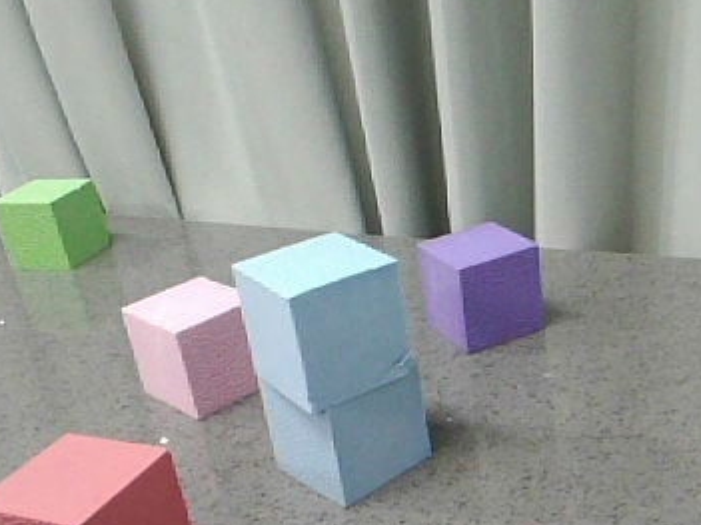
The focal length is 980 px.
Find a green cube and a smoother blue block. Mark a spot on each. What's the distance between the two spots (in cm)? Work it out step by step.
Green cube: pixel (50, 220), depth ≈ 82.3 cm
Smoother blue block: pixel (322, 304), depth ≈ 45.0 cm
Offset across the image ≈ 29.2 cm
Depth offset = 82.3 - 45.0 = 37.3 cm
Straight-line distance = √(offset across the image² + depth offset²) = √(29.2² + 37.3²) = 47.4 cm
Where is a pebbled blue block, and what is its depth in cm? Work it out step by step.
Pixel: (344, 450)
Edges: (274, 448), (426, 425)
Apparent size = √((426 - 274)² + (448 - 425)²) = 154 px
Real size ≈ 8.2 cm
Distance = focal length × real size / apparent size = 980 × 8.2 / 154 = 52.2 cm
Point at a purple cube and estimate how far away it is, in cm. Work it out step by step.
Pixel: (482, 270)
Edges: (467, 230), (502, 342)
Apparent size = √((502 - 467)² + (342 - 230)²) = 117 px
Real size ≈ 7.9 cm
Distance = focal length × real size / apparent size = 980 × 7.9 / 117 = 66.2 cm
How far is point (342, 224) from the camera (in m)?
0.864
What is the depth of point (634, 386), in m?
0.581
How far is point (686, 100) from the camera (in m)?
0.700
